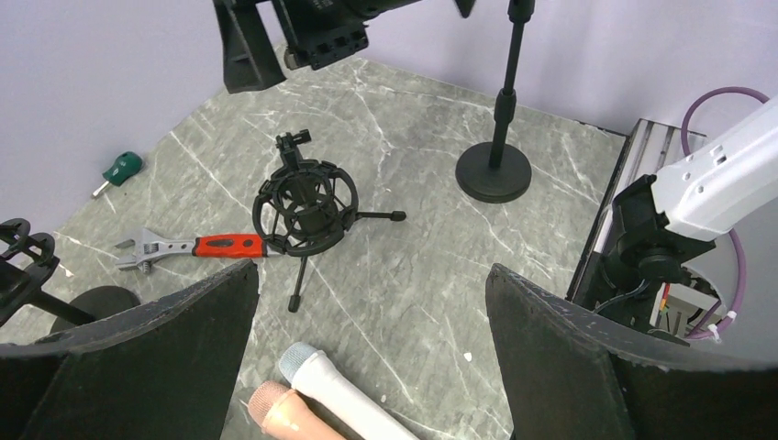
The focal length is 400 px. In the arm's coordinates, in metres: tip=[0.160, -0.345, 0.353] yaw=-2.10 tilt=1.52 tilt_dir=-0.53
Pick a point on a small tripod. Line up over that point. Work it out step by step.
Small tripod: pixel (315, 219)
Where the gripper would land: (404, 425)
Gap right in the picture: about -0.071 m
Gap up in the picture: about 0.135 m
Picture right, in the arm's axes = (cos(yaw), sin(yaw)) = (cos(-2.10), sin(-2.10)) = (-0.505, -0.863)
Picture up, in the arm's axes = (-sin(yaw), cos(yaw)) = (0.863, -0.505)
Move = gap right * picture right + gap up * picture up = -0.071 * (-0.505, -0.863) + 0.135 * (0.863, -0.505) = (0.152, -0.007) m
Target = tip + move = (0.160, -0.345) + (0.152, -0.007) = (0.312, -0.352) m
Distance to move = sqrt(0.152^2 + (-0.007)^2) = 0.152 m
Lined up already (within 0.02 m)? 0.152 >= 0.02, so no
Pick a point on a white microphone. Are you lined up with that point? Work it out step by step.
White microphone: pixel (315, 378)
Where the gripper would land: (404, 425)
Gap right in the picture: about -0.092 m
Gap up in the picture: about 0.039 m
Picture right, in the arm's axes = (cos(yaw), sin(yaw)) = (cos(-2.10), sin(-2.10)) = (-0.505, -0.863)
Picture up, in the arm's axes = (-sin(yaw), cos(yaw)) = (0.863, -0.505)
Move = gap right * picture right + gap up * picture up = -0.092 * (-0.505, -0.863) + 0.039 * (0.863, -0.505) = (0.080, 0.060) m
Target = tip + move = (0.160, -0.345) + (0.080, 0.060) = (0.240, -0.285) m
Distance to move = sqrt(0.080^2 + 0.060^2) = 0.100 m
Lined up (within 0.02 m)? 0.100 >= 0.02, so no
